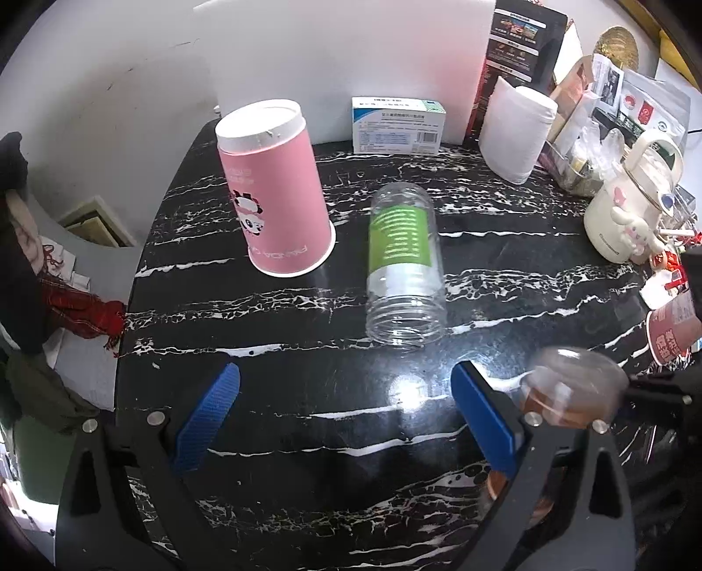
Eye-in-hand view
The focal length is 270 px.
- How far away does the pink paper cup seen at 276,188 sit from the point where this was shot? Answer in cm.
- 17.2cm
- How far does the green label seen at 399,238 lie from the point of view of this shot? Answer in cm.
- 19.1cm
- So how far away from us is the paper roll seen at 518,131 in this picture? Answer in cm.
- 25.4cm
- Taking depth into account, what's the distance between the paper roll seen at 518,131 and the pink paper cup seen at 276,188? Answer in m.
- 0.309m
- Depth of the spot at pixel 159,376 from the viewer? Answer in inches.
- 7.7in
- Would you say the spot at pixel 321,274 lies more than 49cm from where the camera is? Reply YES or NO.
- NO
